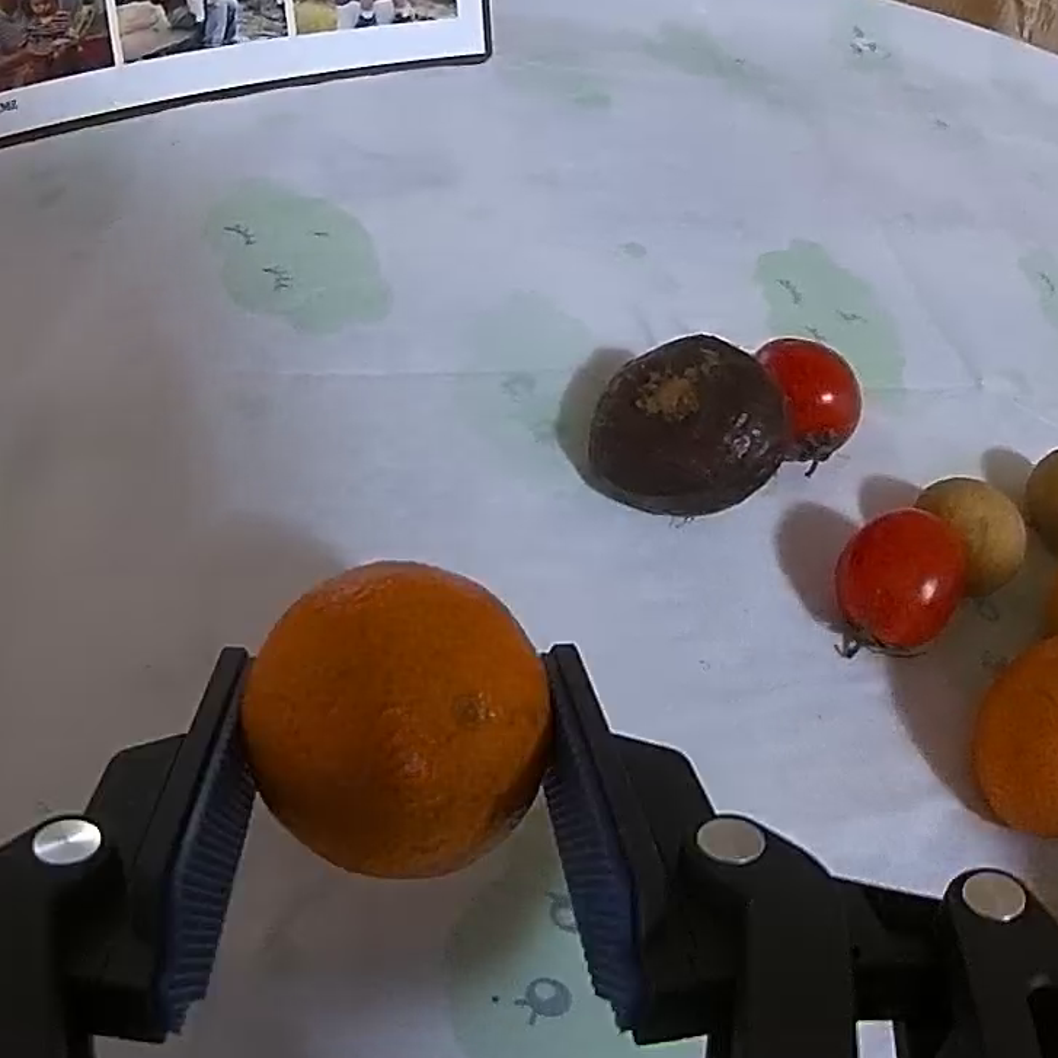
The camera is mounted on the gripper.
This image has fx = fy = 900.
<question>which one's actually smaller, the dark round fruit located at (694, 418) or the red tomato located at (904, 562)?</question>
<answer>red tomato</answer>
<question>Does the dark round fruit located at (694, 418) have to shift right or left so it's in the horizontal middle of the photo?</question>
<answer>left</answer>
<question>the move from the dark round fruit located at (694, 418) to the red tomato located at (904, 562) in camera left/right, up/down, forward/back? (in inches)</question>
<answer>1.5 to the right; 1.1 down; 0.9 back</answer>
